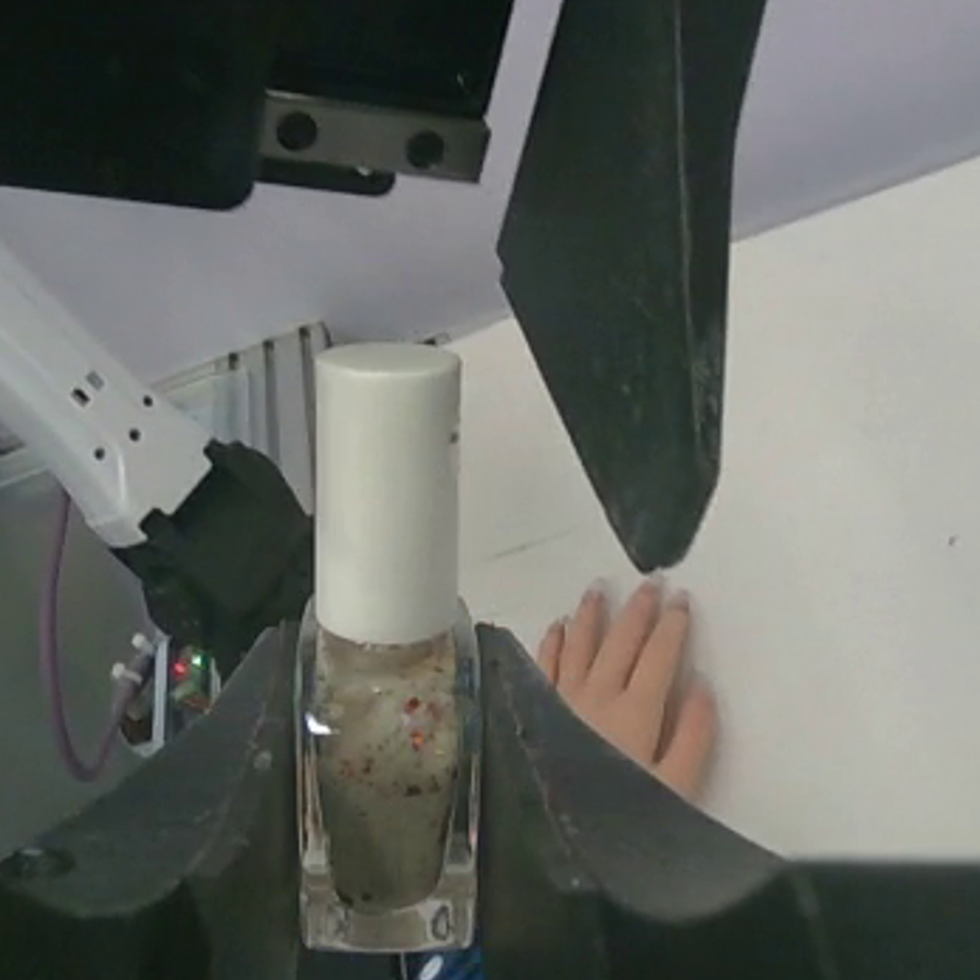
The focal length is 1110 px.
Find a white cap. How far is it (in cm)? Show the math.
Position in the image: (385, 399)
Opposite edges: (317, 494), (456, 494)
Apparent size = 456 - 317 = 139 px
Actual size ≈ 1.5 cm
Depth = focal length · actual size / apparent size = 1110 · 1.5 / 139 = 12.0 cm
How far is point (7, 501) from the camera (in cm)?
83.2
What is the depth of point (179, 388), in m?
0.861
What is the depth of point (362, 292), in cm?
84.4
